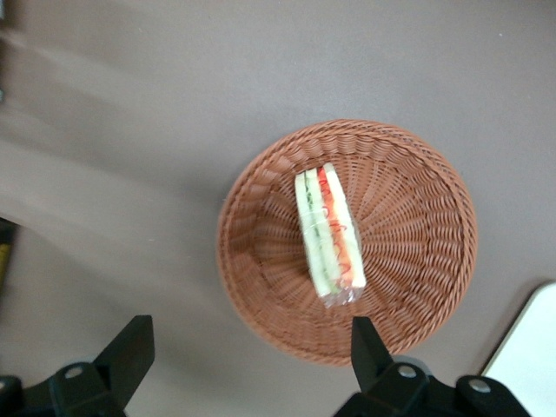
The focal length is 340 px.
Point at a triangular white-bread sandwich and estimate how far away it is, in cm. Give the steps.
Position in the image: (329, 232)
Edge pixels: (303, 240), (356, 229)
Span in pixels = √((356 - 303)² + (240 - 229)²) = 54 px
Actual span ≈ 5.4 cm
Distance = focal length × actual span / span in pixels = 340 × 5.4 / 54 = 34.0 cm
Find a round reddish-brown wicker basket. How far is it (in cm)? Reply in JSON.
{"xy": [434, 287], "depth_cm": 40.8}
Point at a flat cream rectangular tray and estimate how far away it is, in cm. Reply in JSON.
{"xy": [532, 348], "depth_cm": 45.8}
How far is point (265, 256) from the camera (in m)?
0.432
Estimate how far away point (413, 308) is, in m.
0.418
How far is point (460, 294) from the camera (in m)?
0.388
